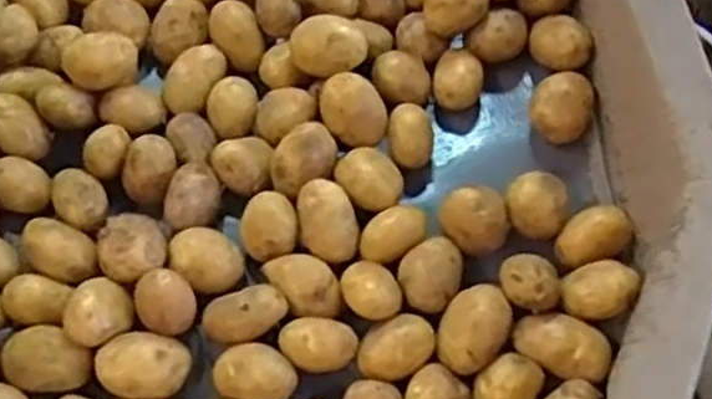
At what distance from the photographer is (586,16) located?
702 millimetres

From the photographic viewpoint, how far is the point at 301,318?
58.1 cm

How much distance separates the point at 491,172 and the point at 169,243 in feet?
0.844

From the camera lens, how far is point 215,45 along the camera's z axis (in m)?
0.703

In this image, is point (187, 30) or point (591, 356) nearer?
point (591, 356)

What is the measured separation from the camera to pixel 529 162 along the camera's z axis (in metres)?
0.688

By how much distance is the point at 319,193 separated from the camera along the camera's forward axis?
612mm

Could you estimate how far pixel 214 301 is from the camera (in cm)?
58.7

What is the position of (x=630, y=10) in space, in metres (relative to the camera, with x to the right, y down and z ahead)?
(0.195, -0.135, 0.631)

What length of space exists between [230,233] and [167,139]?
3.44 inches

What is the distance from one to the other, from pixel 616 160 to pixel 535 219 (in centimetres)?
9.5

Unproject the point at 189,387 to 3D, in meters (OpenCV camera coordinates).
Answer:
(-0.120, 0.135, 0.611)

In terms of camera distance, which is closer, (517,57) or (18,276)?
(18,276)

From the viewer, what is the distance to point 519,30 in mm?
681

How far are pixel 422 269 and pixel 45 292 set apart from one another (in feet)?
0.865

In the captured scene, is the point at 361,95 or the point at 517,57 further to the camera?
the point at 517,57

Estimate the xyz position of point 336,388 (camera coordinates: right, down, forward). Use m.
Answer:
(-0.014, 0.132, 0.596)

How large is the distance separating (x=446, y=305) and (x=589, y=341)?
98 millimetres

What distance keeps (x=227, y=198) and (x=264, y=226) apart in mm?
53

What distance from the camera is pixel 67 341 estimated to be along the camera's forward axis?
0.573 metres

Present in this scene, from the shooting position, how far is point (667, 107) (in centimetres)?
59.2
